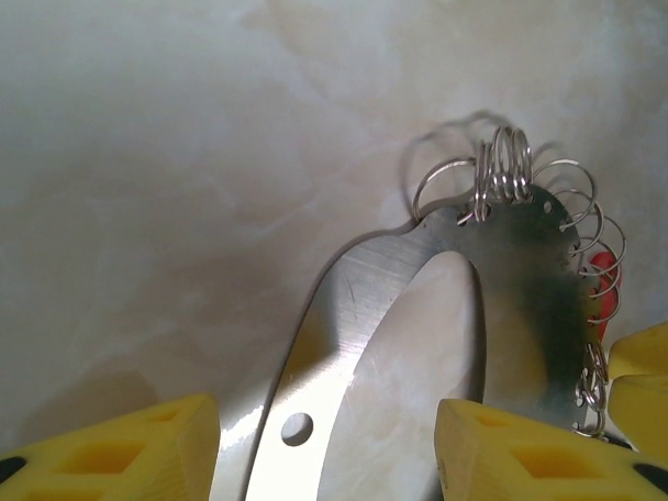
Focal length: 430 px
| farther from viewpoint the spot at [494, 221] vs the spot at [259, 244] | spot at [494, 221] |
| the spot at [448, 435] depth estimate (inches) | 3.4 |
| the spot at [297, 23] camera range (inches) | 4.0 |
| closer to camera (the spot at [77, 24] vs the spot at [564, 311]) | spot at [77, 24] |
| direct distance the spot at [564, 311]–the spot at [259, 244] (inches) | 4.6 |
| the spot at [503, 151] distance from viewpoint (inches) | 5.5 |
